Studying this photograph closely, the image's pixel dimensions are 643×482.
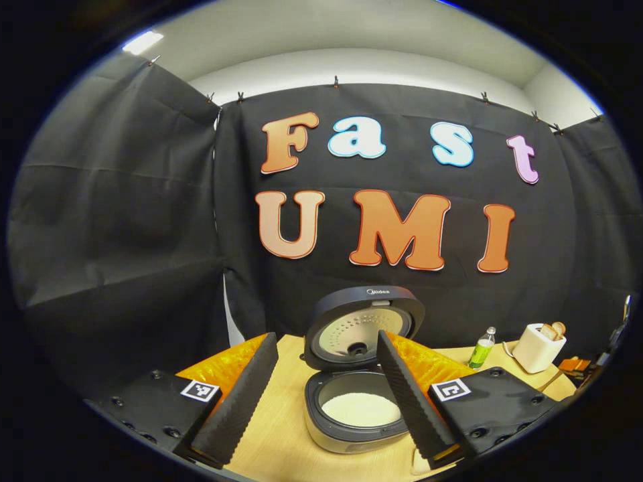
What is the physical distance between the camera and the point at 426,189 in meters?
0.720

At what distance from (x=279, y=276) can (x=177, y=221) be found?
0.538 metres

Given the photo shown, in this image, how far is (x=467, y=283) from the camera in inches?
27.34

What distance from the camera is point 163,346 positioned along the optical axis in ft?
1.890

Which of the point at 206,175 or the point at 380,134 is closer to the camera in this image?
the point at 380,134

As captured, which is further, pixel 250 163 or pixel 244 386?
pixel 250 163

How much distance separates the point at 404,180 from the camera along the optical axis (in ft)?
2.433

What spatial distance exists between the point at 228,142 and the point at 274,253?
0.716 m

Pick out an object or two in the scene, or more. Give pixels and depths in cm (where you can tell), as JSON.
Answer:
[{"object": "white toaster", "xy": [538, 347]}, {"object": "green bottle", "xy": [482, 349], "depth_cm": 44.3}, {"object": "wooden table", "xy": [276, 428]}, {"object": "rice cooker", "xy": [357, 418]}]

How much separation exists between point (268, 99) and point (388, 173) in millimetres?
769

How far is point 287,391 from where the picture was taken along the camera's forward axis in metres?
0.475

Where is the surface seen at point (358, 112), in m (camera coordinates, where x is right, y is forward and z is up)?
(0.158, 0.768, 0.642)

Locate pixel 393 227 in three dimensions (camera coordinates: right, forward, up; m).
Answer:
(0.266, 0.756, 0.055)

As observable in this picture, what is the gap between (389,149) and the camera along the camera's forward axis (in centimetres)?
75.0

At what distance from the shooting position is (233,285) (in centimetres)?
102.6

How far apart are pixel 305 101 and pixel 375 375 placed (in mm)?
1202

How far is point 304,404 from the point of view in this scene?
424 millimetres

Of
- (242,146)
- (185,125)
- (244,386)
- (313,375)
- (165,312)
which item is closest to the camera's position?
(244,386)
